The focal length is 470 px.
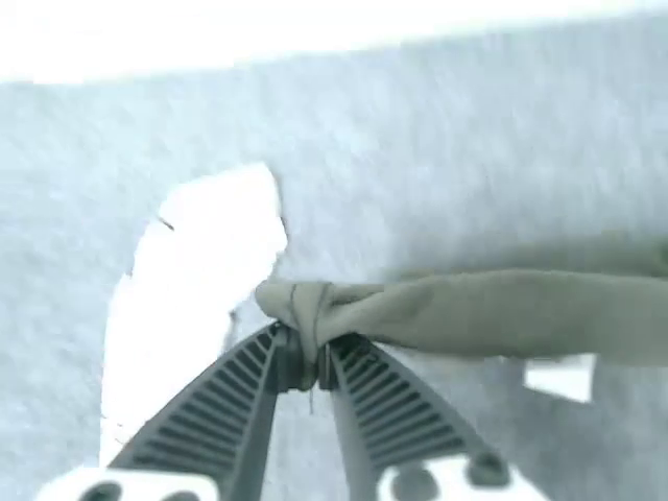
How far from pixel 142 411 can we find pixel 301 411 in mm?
118

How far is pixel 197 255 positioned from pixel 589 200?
314mm

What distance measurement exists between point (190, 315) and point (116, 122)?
0.709ft

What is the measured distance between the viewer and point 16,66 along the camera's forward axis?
0.497 meters

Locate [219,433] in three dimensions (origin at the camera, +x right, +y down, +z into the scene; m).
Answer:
(-0.021, 0.034, 0.088)

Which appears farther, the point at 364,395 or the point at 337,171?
the point at 337,171

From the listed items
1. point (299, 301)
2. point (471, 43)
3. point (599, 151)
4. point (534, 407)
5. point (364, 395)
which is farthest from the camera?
point (471, 43)

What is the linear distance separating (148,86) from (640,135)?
1.454ft

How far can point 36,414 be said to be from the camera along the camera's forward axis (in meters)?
0.361

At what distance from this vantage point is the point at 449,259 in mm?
362

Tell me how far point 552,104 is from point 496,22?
10.2cm

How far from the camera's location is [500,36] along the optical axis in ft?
1.413

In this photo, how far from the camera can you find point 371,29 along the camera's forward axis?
1.492 feet

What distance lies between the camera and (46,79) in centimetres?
49.5

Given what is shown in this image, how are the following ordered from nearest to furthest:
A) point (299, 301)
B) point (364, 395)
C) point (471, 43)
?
1. point (364, 395)
2. point (299, 301)
3. point (471, 43)

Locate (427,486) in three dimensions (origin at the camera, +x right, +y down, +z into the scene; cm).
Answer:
(1.5, 3.7, 7.4)

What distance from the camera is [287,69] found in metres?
0.452

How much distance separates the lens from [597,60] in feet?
1.336

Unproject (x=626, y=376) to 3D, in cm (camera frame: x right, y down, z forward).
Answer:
(19.6, 8.3, 31.5)

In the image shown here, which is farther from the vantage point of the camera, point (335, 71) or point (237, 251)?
point (335, 71)

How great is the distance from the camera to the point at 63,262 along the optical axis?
40.8 centimetres

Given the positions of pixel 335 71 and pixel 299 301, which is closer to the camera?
pixel 299 301

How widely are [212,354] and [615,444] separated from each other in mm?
282
